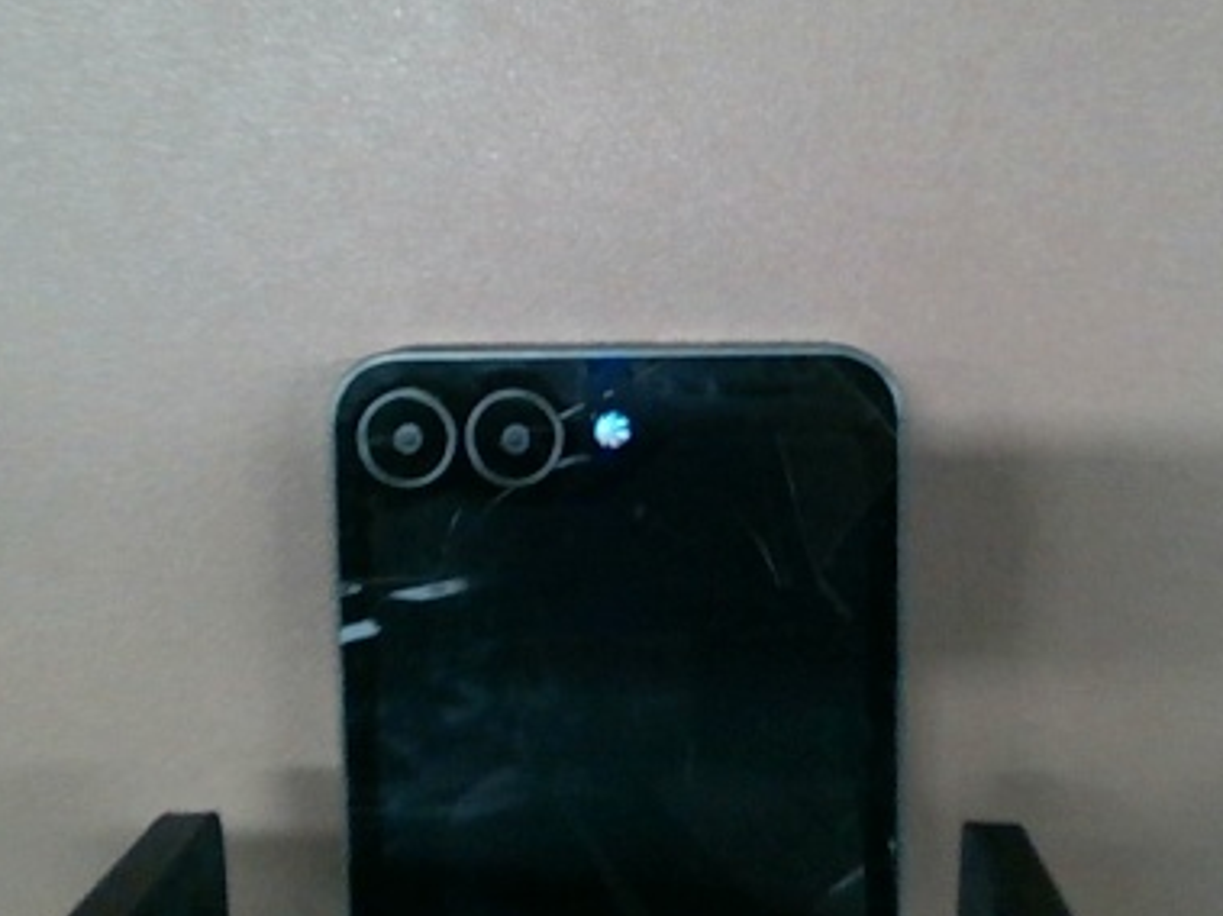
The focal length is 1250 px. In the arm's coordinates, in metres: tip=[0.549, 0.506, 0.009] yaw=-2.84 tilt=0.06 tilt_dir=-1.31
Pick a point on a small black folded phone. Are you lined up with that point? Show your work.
Small black folded phone: at (614, 685)
Where the gripper would land: (603, 852)
Error right in the image: about 0.002 m
Error up in the image: about 0.023 m
Image right, in the arm's axes = (cos(yaw), sin(yaw)) = (cos(-2.84), sin(-2.84)) = (-0.955, -0.297)
Image up, in the arm's axes = (-sin(yaw), cos(yaw)) = (0.297, -0.955)
Move = error right * image right + error up * image up = 0.002 * (-0.955, -0.297) + 0.023 * (0.297, -0.955) = (0.005, -0.023) m
Target = tip + move = (0.549, 0.506) + (0.005, -0.023) = (0.554, 0.483) m
Length of the move = sqrt(0.005^2 + (-0.023)^2) = 0.024 m
Lined up (within 0.02 m)? 0.024 >= 0.02, so no
